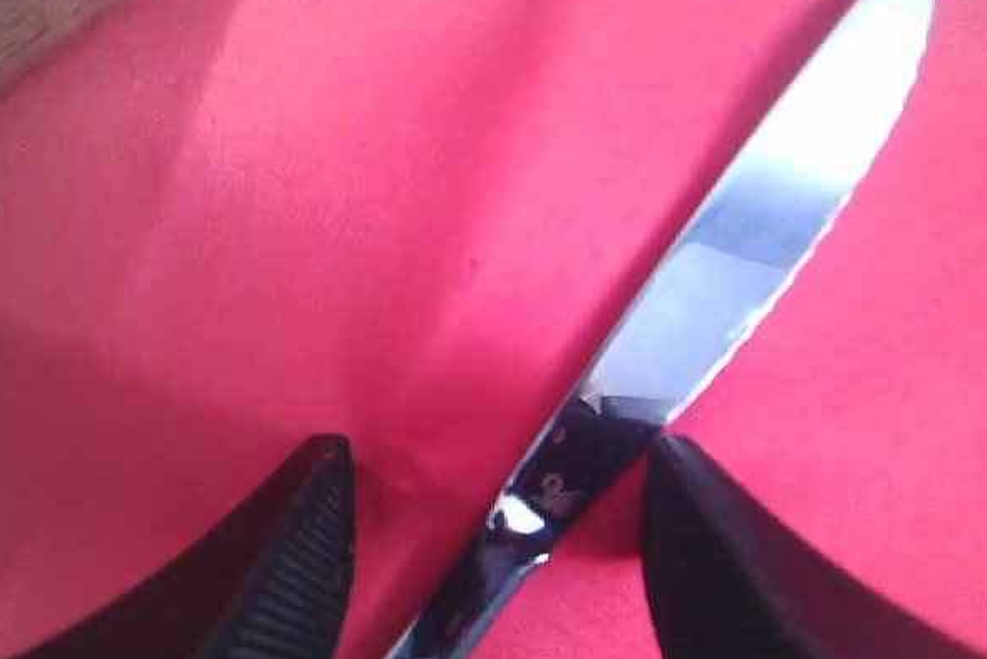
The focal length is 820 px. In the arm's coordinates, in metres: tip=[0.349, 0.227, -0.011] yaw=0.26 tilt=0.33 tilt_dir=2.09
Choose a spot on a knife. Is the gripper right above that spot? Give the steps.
Knife: at (751, 217)
Going straight down, the gripper lands at: (507, 495)
Offset right in the image ≈ 0.034 m
Offset up in the image ≈ 0.042 m
Image right, in the arm's axes = (cos(yaw), sin(yaw)) = (cos(0.26), sin(0.26)) = (0.966, 0.257)
Image up, in the arm's axes = (-sin(yaw), cos(yaw)) = (-0.257, 0.966)
Move = offset right × image right + offset up × image up = 0.034 × (0.966, 0.257) + 0.042 × (-0.257, 0.966) = (0.022, 0.049) m
Target = tip + move = (0.349, 0.227) + (0.022, 0.049) = (0.371, 0.276) m
Length of the move = √(0.022² + 0.049²) = 0.054 m
Lined up (within 0.02 m)? 0.054 ≥ 0.02, so no
